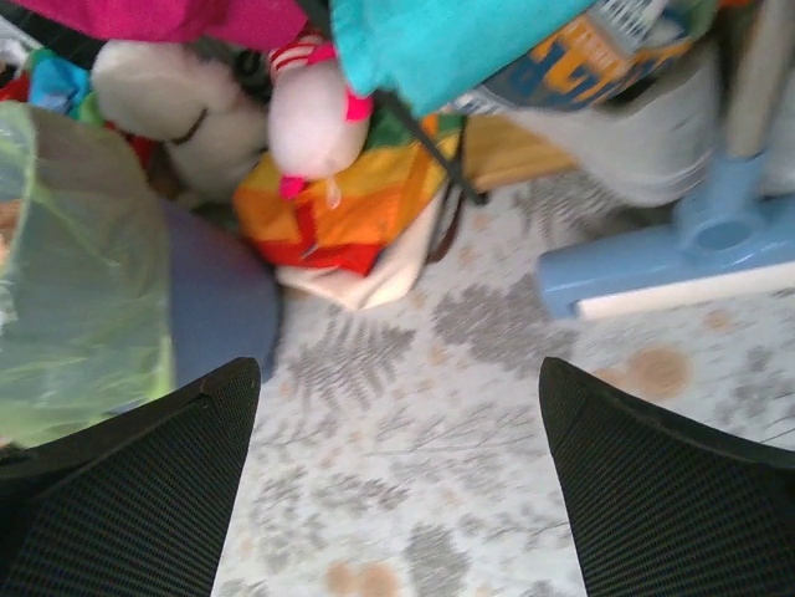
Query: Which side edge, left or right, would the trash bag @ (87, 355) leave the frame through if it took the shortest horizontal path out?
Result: Left.
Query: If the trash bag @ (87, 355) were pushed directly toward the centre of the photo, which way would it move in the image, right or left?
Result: Right.
